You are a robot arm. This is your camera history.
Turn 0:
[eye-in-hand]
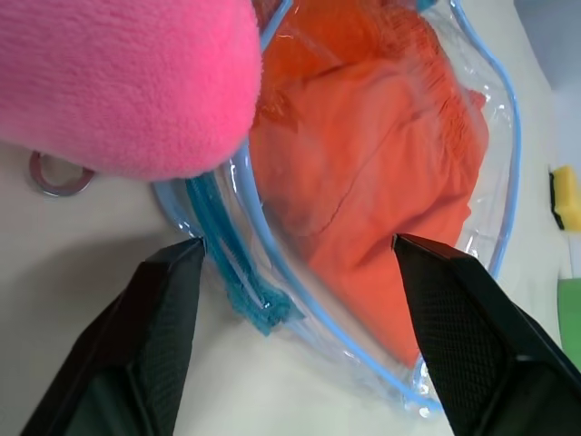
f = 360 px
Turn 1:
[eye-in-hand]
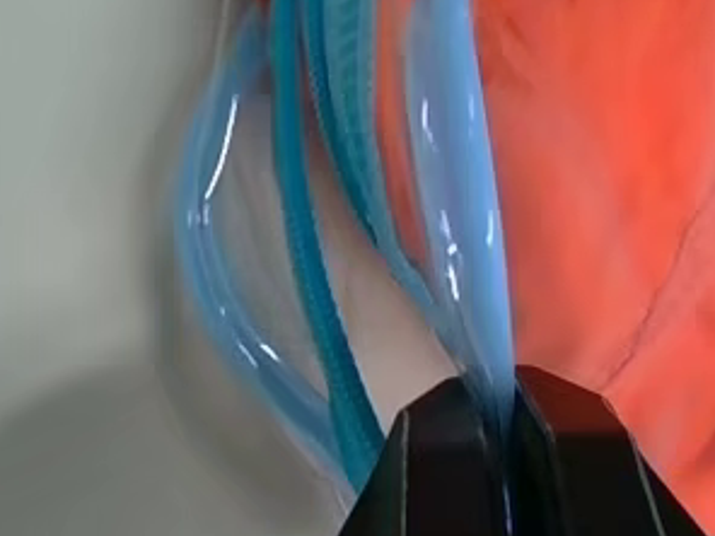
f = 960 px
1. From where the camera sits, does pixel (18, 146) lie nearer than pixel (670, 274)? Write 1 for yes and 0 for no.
1
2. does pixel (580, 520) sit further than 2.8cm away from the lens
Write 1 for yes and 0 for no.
1
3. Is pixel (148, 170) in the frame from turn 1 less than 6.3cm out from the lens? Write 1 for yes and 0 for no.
0
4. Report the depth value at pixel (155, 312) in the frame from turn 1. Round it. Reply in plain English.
11cm.
